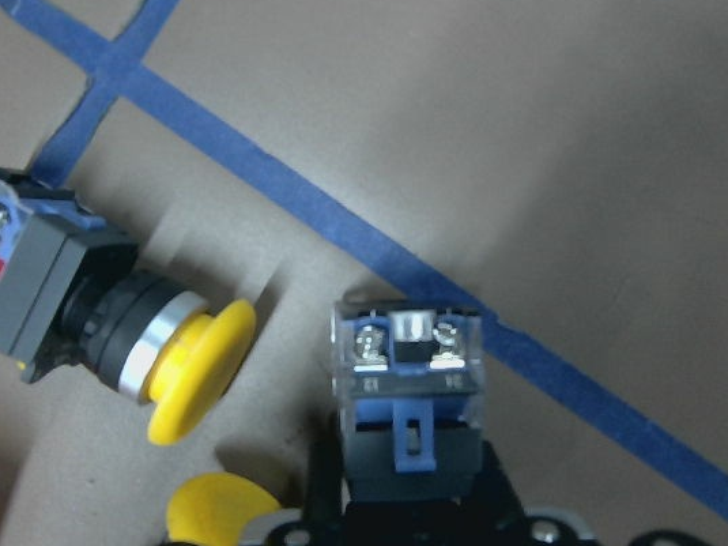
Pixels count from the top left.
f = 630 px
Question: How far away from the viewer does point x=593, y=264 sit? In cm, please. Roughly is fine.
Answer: about 17 centimetres

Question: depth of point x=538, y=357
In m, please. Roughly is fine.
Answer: about 0.17 metres

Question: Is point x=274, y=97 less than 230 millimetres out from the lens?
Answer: yes

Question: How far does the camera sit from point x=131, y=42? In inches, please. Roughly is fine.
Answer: about 7 inches

